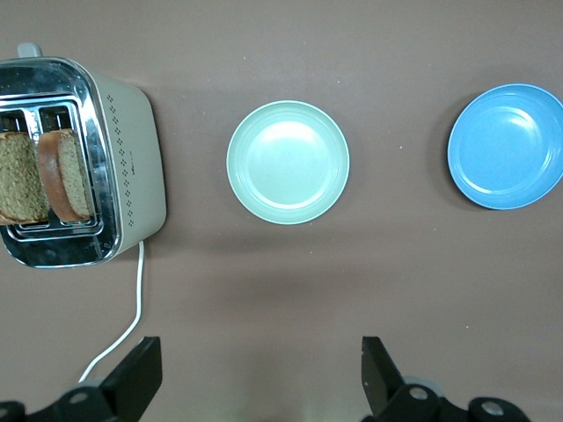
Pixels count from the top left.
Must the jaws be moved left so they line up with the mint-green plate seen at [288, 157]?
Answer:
No
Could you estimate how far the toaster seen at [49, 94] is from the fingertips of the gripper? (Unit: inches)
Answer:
About 15.5 inches
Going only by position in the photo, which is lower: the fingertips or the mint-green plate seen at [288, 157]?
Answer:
The fingertips
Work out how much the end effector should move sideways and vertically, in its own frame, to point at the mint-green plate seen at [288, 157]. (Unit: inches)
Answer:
Right by 0.6 inches; up by 4.8 inches
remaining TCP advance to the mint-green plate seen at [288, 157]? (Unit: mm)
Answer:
About 417 millimeters
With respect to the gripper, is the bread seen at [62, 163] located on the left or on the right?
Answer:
Left
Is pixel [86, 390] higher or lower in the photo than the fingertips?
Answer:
Lower
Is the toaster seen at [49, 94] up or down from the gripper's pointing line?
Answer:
Up
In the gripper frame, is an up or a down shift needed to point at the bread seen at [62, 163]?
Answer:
Up
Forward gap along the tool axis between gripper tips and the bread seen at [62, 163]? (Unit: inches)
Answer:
About 8.2 inches
